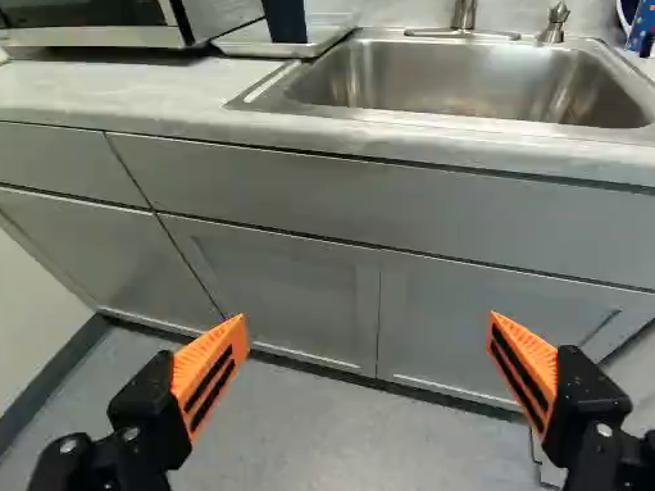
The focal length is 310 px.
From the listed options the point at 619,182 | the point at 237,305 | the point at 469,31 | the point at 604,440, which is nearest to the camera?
the point at 604,440

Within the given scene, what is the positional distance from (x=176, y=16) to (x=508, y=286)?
0.741m

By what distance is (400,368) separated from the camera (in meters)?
0.848

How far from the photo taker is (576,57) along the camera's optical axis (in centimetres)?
57.9

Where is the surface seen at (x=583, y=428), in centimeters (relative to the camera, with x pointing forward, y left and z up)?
(9.5, -9.0, -6.5)

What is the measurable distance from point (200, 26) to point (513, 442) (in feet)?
4.263

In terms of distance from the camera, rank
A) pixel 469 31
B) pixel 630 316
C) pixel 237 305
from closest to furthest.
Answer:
pixel 630 316 → pixel 469 31 → pixel 237 305

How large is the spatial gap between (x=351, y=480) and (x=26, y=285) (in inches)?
44.62

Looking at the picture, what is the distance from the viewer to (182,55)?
69.5cm

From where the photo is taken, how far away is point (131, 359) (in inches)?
45.96

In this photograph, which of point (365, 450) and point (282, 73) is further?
point (365, 450)

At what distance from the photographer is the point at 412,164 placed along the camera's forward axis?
1.290 feet

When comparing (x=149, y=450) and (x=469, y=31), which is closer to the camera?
(x=149, y=450)

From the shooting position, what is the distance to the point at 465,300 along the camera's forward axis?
1.791 ft

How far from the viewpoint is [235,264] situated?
70.4 cm

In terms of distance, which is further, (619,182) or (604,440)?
(619,182)

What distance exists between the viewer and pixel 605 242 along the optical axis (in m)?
0.370

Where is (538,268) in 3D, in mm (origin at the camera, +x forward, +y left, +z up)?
(437, -326, -36)

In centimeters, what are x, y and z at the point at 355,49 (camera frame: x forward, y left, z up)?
(72.5, -6.7, 46.0)

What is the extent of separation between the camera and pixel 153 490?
9.3 centimetres

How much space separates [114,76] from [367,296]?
63.8 centimetres

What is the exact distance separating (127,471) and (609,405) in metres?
0.160

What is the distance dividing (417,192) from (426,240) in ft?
0.298
